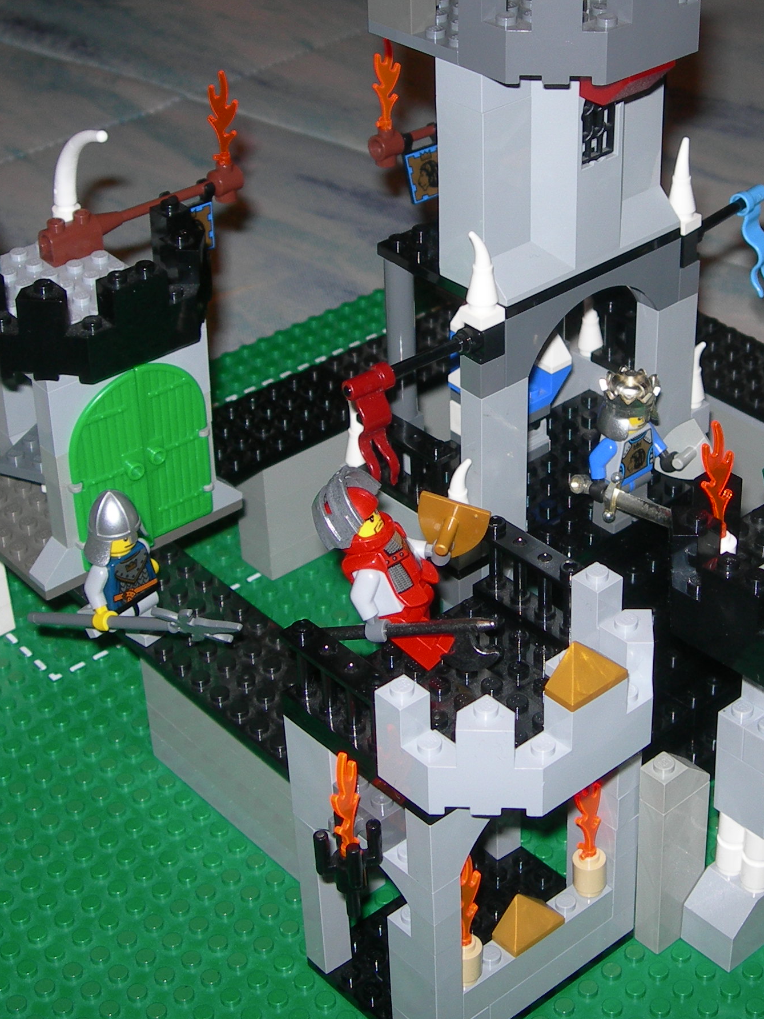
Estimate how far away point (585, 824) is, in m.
0.44
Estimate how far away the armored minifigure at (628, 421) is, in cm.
51.3
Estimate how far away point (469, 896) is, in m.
0.41
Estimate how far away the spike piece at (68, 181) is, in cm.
50.7
